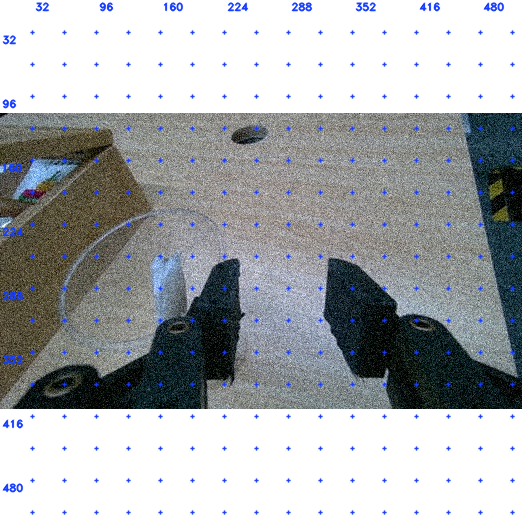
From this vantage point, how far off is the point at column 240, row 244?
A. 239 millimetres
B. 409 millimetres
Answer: A.
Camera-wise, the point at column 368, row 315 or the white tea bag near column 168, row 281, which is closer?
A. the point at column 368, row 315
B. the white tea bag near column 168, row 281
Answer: A.
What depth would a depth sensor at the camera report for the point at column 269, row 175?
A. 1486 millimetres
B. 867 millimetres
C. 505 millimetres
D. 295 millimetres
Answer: D.
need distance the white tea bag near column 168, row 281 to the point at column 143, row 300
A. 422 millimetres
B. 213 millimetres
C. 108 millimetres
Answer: C.
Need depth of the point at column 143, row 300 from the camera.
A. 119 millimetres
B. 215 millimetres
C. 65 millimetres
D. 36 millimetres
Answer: B.
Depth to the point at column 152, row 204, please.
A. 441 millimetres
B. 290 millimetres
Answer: B.
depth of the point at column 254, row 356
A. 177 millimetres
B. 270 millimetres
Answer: A.
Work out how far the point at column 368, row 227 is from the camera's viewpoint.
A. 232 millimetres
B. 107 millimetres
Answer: A.
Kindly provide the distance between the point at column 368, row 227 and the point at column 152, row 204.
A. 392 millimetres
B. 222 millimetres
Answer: B.
